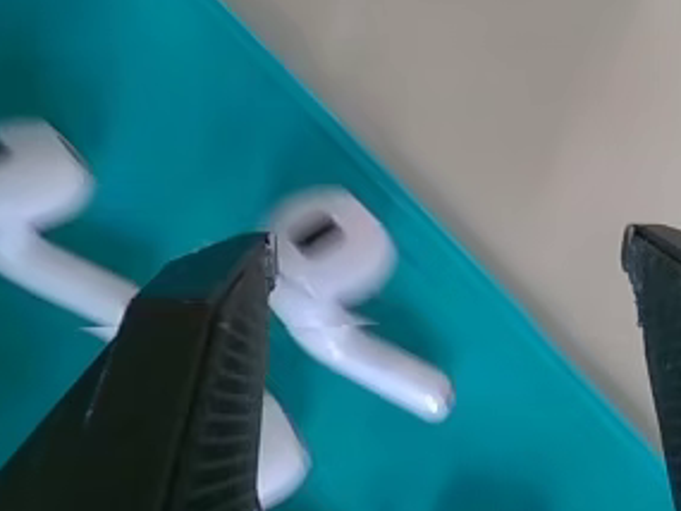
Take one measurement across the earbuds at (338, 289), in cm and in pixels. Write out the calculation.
Real size: about 3.1 cm
Endpoints: (301, 195), (382, 396)
Apparent size = sqrt((382 - 301)^2 + (396 - 195)^2) = 217 px
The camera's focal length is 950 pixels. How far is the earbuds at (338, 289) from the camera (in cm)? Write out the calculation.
Distance = focal length * real size / apparent size = 950 * 3.1 / 217 = 13.6 cm
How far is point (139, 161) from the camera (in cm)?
13.4
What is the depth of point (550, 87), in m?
0.157
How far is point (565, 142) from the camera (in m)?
0.156
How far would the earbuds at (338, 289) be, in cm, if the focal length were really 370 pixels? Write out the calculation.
Distance = focal length * real size / apparent size = 370 * 3.1 / 217 = 5.3 cm
